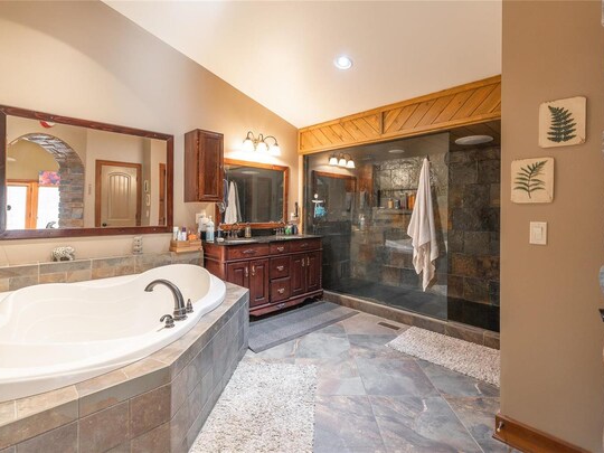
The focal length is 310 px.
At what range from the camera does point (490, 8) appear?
2.11 metres

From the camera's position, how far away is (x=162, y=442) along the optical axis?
141cm

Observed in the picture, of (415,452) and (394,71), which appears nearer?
(415,452)

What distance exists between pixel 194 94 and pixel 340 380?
10.8 ft

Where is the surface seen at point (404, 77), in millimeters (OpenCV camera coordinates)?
(994, -1440, 2983)

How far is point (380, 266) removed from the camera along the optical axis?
4.10m

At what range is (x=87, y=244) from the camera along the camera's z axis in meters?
2.84

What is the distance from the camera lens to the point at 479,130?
308 centimetres

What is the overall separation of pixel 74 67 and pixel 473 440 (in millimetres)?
4032

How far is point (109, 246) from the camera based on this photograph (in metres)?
2.96

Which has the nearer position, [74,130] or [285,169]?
[74,130]

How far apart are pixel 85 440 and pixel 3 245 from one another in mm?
2070

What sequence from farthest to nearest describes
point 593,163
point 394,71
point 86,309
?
1. point 394,71
2. point 86,309
3. point 593,163

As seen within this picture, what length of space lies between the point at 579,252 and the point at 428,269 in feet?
6.20

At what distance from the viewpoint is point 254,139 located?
13.5ft

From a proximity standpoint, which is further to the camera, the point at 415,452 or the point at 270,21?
the point at 270,21

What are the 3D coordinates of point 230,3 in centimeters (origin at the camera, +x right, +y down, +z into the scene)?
(-60, -188, 261)

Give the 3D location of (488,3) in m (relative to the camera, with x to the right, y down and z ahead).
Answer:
(1.27, -1.51, 2.08)

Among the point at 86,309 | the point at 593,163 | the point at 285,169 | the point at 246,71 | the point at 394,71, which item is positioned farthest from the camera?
the point at 285,169

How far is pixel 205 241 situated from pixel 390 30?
2712 millimetres

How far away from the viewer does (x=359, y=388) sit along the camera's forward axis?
2.17 metres

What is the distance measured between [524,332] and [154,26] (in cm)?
394

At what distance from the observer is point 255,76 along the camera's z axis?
3582mm
